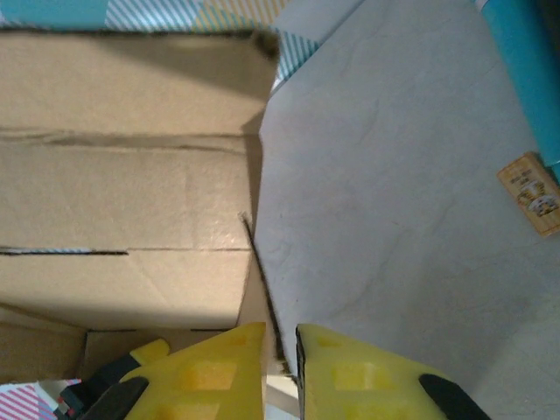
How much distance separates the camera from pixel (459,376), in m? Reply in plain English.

From the lens, pixel (459,376) is about 0.322 metres away.

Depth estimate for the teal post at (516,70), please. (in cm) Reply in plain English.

The teal post at (516,70) has a depth from the camera of 24.7 centimetres.

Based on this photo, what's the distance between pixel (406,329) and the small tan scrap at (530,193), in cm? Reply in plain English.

Pixel (406,329) and the small tan scrap at (530,193) sit about 18.6 centimetres from each other.

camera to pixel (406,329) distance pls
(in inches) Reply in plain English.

The camera is separated from pixel (406,329) by 14.5 inches.

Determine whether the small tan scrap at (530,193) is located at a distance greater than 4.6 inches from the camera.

yes

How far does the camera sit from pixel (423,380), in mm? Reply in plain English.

Pixel (423,380) is at a depth of 62 millimetres.

